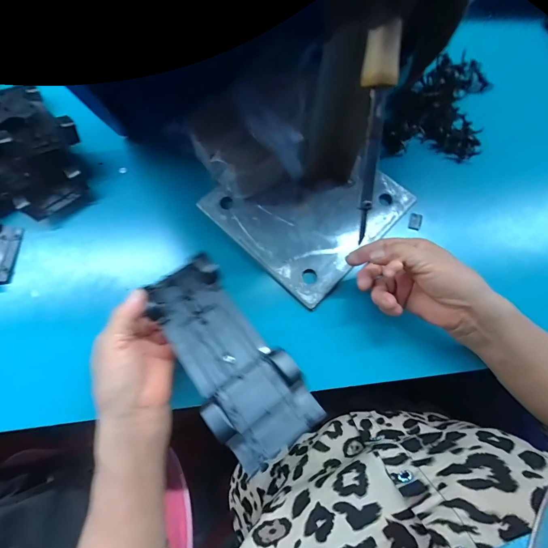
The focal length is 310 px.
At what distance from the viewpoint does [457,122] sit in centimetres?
43.1

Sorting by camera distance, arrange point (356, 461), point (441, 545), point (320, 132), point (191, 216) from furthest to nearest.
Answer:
1. point (191, 216)
2. point (320, 132)
3. point (356, 461)
4. point (441, 545)

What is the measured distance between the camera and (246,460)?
23.1 cm

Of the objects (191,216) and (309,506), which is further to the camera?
(191,216)

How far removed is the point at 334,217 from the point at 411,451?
255mm

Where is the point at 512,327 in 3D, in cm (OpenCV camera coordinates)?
(21.7, 4.9, 28.5)

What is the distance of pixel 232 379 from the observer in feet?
0.87

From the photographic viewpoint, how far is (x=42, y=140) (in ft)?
1.23

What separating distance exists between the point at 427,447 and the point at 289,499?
0.13 metres

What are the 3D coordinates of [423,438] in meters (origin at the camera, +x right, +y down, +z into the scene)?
(0.137, 0.151, 0.286)

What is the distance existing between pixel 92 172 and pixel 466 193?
1.648 feet

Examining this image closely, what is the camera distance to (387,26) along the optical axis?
0.19m

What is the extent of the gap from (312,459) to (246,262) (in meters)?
0.22

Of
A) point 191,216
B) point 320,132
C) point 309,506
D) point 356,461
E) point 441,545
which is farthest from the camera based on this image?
point 191,216

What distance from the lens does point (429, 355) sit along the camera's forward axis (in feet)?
1.06

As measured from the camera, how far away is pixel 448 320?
0.29 m

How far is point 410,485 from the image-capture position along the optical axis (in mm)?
243

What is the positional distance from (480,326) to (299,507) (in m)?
0.22

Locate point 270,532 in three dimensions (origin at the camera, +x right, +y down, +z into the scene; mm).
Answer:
(-3, 197, 240)

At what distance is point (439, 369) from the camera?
1.061 feet

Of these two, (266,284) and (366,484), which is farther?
(266,284)

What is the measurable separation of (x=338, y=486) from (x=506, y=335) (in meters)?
0.20

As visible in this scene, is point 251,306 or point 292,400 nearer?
point 292,400
